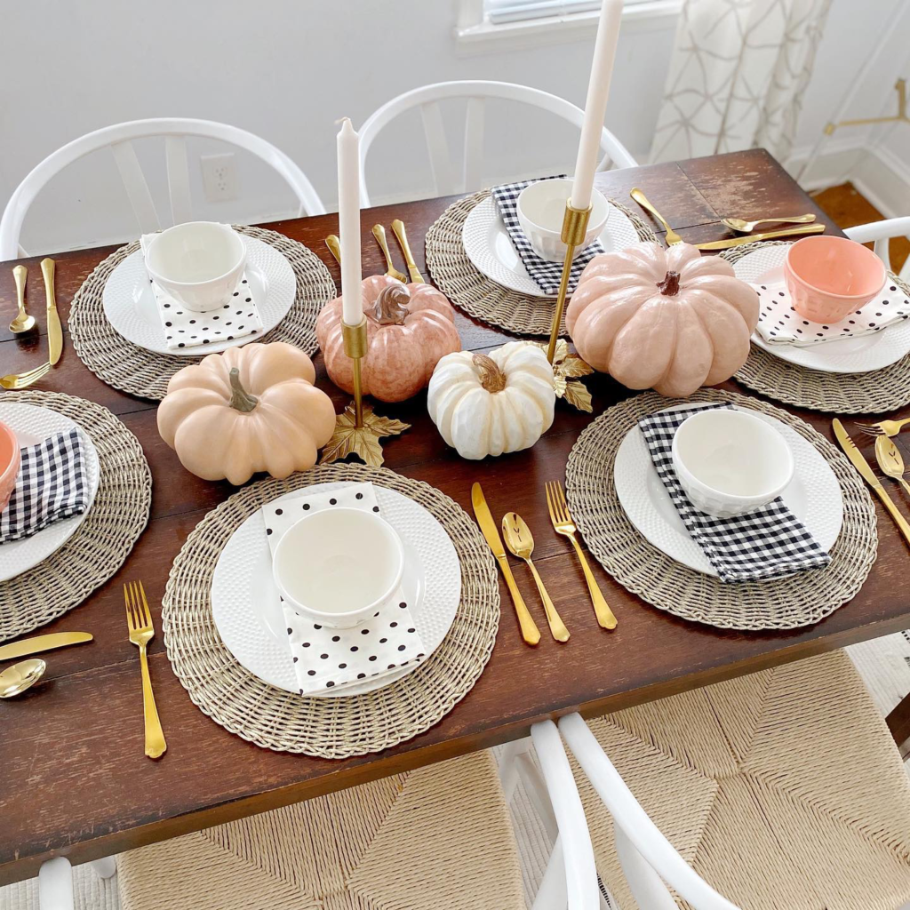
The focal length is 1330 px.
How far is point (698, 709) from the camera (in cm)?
173.8
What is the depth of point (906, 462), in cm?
164.5
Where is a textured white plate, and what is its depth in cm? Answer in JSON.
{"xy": [263, 608], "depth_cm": 145.4}
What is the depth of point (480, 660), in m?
1.443
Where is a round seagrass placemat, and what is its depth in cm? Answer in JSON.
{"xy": [342, 713], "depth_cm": 139.6}
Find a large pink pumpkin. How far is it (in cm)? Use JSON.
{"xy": [662, 317], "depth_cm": 161.2}
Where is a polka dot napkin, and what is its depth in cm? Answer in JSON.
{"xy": [342, 645], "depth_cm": 142.4}
